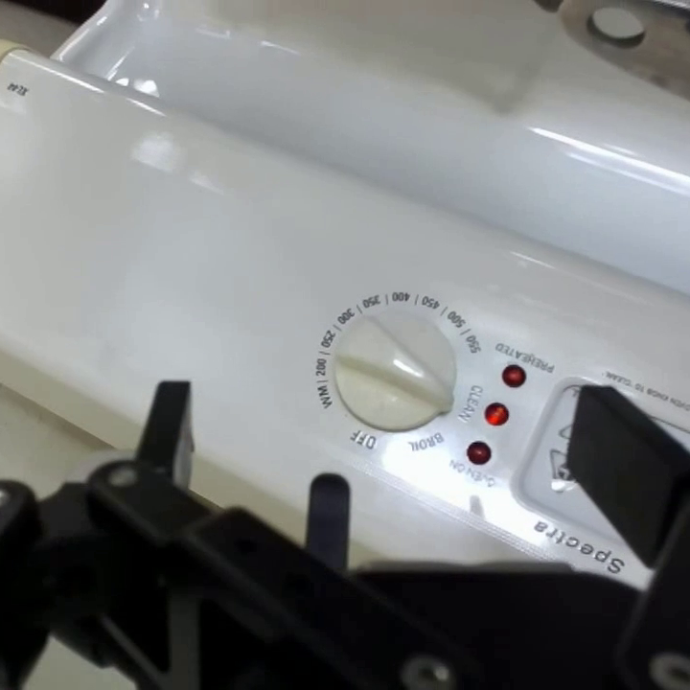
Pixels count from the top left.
the white round knob, width
Give it in cm. Answer: 5.1cm.
